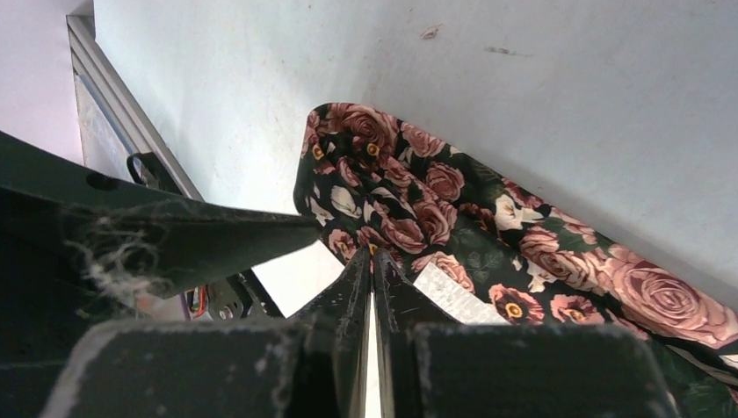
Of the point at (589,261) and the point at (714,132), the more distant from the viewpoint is the point at (589,261).
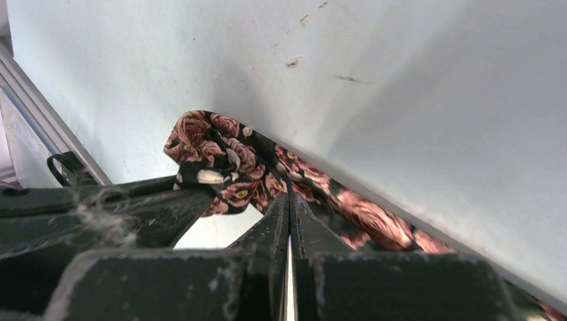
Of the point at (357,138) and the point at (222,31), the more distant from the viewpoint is the point at (222,31).
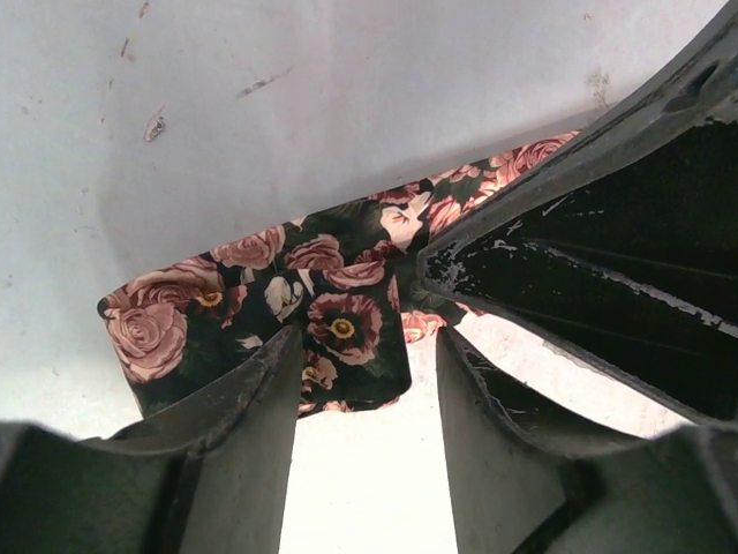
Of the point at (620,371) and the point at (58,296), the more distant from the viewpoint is the point at (58,296).
